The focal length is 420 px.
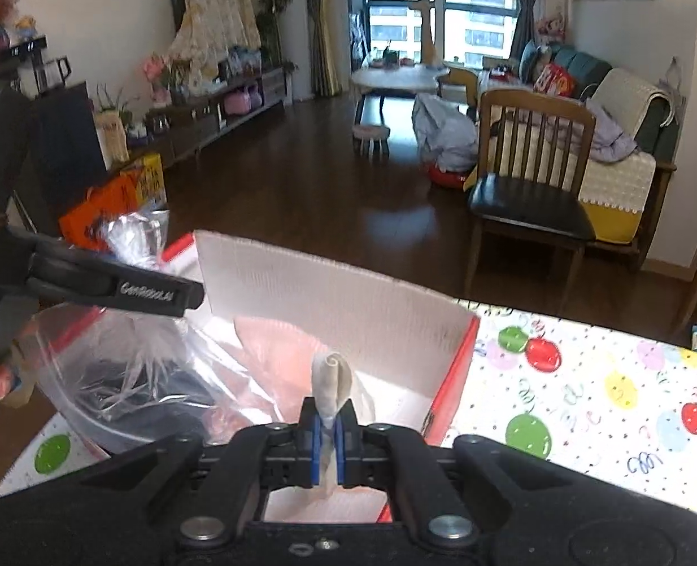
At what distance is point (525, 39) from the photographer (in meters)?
3.437

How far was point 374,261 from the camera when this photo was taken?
1.782 m

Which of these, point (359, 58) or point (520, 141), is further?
point (359, 58)

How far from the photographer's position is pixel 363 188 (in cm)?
235.3

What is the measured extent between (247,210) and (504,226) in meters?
1.391

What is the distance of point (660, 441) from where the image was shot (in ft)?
0.960

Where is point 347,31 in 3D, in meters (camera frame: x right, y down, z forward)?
(0.022, -2.708, 3.971)

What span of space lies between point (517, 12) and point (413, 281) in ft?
11.709

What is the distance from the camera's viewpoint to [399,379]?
365 mm

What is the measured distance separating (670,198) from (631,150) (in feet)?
1.223

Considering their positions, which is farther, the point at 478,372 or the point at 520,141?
the point at 520,141

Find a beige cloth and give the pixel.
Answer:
(332, 381)

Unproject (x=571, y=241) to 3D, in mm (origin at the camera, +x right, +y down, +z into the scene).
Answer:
(696, -140, 1187)

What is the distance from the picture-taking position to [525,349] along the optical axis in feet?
1.299

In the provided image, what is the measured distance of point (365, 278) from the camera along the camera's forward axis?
1.076 feet

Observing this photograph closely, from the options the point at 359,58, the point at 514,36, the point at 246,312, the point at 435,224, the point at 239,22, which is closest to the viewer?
the point at 246,312

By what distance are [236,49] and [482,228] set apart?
9.514 feet

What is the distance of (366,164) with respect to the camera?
263.8 cm
